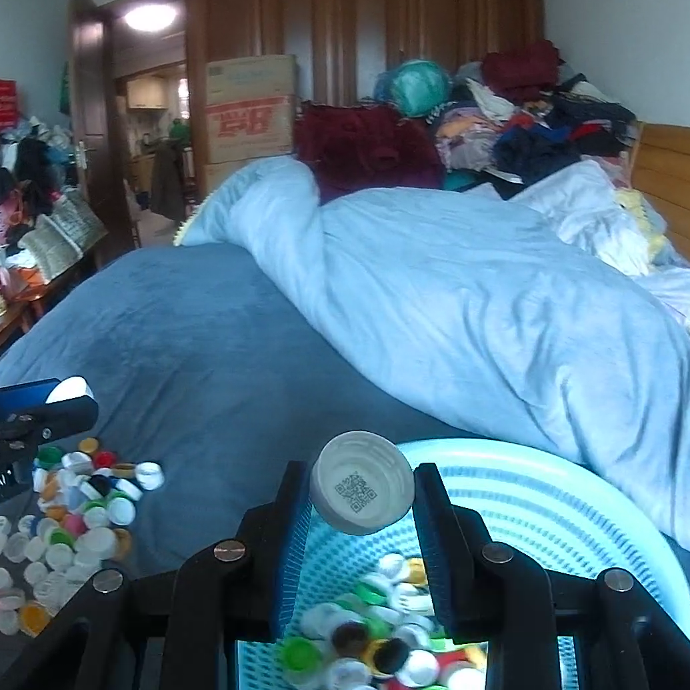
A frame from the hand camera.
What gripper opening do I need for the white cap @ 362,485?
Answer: A grasp on the white cap @ 362,485 requires a jaw opening of about 1.2 inches.
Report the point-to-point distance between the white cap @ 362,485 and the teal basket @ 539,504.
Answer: Measured point to point, the white cap @ 362,485 and the teal basket @ 539,504 are 12.0 inches apart.
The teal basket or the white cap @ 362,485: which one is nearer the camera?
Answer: Depth-wise, of the teal basket and the white cap @ 362,485, the nearer is the white cap.
